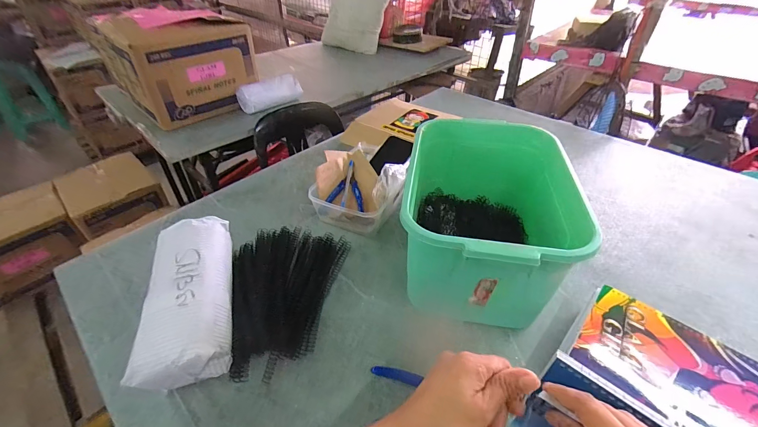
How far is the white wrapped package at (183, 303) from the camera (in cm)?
49.2
